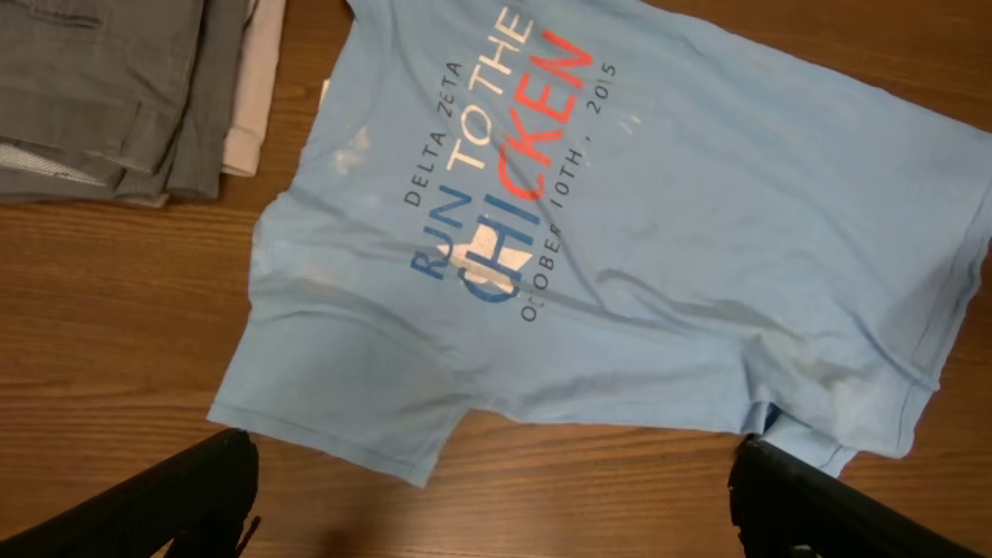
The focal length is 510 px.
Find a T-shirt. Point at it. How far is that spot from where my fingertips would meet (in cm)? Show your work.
Where the fingertips would meet: at (493, 458), depth ≈ 9.5 cm
T-shirt: at (617, 223), depth ≈ 48.3 cm
Ahead = object depth − fingertip depth = 48.3 − 9.5 = 38.8 cm
Right of the fingertips ≈ 11.5 cm
Down from the fingertips ≈ -8.8 cm
Total distance = √(ahead² + right² + down²) = √(38.8² + 11.5² + (-8.8)²) = 41.4 cm
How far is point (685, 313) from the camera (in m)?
0.473
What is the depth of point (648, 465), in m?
0.469
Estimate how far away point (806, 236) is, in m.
0.502
